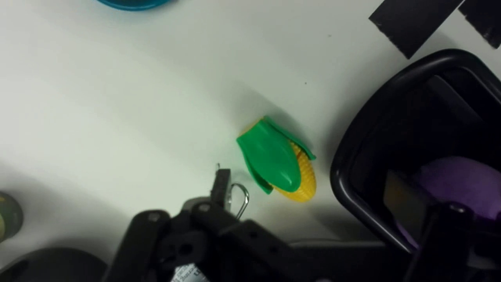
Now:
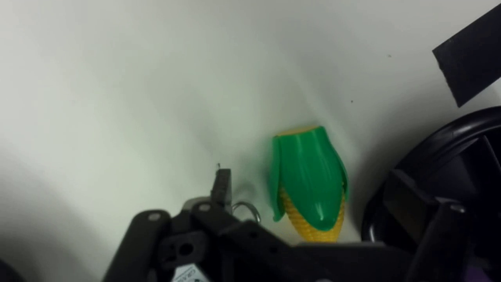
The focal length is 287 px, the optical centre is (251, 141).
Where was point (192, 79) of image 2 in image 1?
[176, 101]
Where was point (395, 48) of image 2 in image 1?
[333, 27]
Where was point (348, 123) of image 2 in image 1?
[308, 101]
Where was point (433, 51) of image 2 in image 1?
[370, 18]
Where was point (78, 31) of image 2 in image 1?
[91, 91]
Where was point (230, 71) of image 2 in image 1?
[202, 87]
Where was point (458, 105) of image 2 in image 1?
[408, 58]
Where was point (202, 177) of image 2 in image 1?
[203, 169]
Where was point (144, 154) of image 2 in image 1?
[158, 163]
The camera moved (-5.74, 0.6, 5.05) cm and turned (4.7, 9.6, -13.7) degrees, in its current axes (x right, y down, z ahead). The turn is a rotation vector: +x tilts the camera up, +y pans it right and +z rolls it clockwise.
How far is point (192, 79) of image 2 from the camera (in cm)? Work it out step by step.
In image 1: (176, 101)
Lens distortion: small
Corrected for the turn = (176, 101) rotated by (-4.7, -9.6, 13.7) degrees = (133, 100)
Shift in x = 133 - 192 = -59 px
Pixels from centre = 133 - 251 = -118 px
Depth = (focal length * move right - pixels from centre * move ahead) / shift = (287 * (-5.74) - (-118) * 5.05) / (-59) = (-1647.38 - (-595.9)) / (-59) = -1051.48 / (-59) = 17.8 cm
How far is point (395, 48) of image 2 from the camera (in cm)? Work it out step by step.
In image 1: (333, 27)
Lens distortion: small
Corrected for the turn = (333, 27) rotated by (-4.7, -9.6, 13.7) degrees = (302, 73)
Shift in x = 302 - 395 = -93 px
Pixels from centre = 302 - 251 = 51 px
Depth = (focal length * move right - pixels from centre * move ahead) / shift = (287 * (-5.74) - 51 * 5.05) / (-93) = (-1647.38 - 257.55) / (-93) = -1904.93 / (-93) = 20.5 cm
